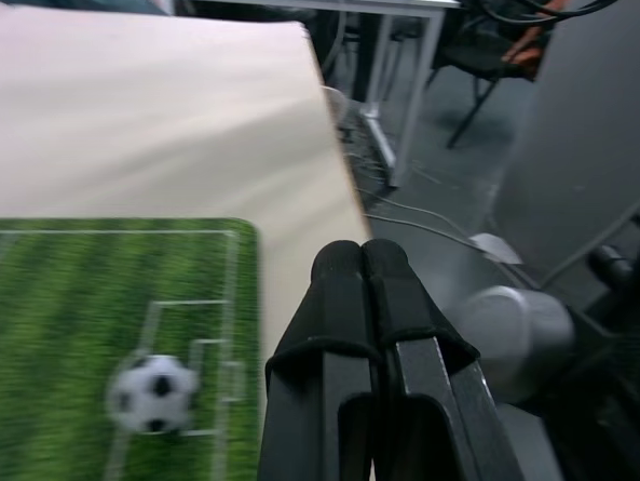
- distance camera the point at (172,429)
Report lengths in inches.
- That's 5 in.
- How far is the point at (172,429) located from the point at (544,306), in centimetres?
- 30 cm or so.
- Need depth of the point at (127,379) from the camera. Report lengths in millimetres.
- That's 133 mm.
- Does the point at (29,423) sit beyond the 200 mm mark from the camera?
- No.
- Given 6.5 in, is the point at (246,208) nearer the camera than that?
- No.
